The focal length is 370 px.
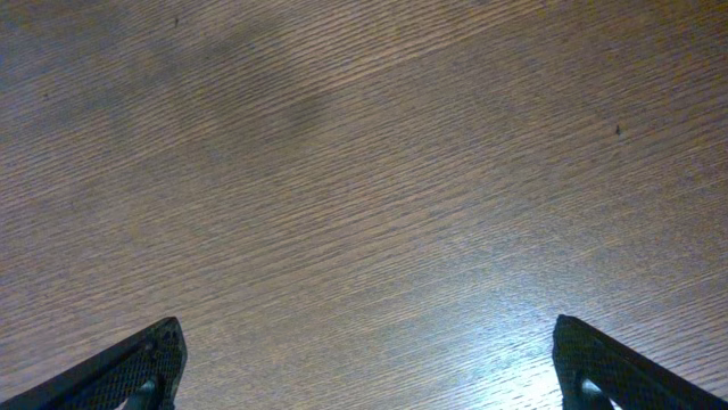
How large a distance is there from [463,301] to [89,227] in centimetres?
22.3

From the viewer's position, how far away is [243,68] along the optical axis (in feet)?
0.696

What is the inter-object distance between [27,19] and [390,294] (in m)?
0.265

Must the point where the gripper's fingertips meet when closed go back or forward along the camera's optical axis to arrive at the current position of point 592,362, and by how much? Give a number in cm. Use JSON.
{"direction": "back", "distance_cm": 2.0}

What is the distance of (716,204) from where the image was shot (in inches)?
8.24

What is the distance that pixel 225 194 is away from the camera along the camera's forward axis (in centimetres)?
21.4

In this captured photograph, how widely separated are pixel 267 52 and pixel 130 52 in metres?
0.081

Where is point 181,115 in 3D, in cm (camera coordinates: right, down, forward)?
(-10.4, -5.1, 21.3)

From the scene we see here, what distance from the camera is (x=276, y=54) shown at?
21.2 centimetres

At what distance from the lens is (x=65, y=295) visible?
0.217 metres

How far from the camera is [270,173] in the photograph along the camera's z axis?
0.213 meters

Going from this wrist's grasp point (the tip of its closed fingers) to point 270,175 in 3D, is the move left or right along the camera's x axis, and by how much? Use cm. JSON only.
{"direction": "left", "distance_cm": 5.2}

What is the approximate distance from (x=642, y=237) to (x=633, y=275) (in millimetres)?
22

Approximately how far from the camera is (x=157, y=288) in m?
0.216

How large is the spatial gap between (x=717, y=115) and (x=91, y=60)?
362 millimetres

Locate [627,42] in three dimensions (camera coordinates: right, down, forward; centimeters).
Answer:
(15.2, -9.2, 20.8)

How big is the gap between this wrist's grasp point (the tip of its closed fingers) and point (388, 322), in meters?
0.125

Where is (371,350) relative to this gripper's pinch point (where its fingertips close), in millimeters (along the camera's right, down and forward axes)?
(6, 50, 119)

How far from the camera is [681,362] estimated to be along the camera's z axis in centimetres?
21.1

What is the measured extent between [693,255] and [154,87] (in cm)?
32.7

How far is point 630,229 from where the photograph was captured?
0.210 m

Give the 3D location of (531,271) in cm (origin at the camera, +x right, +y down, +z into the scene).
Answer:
(9.9, 3.9, 21.2)
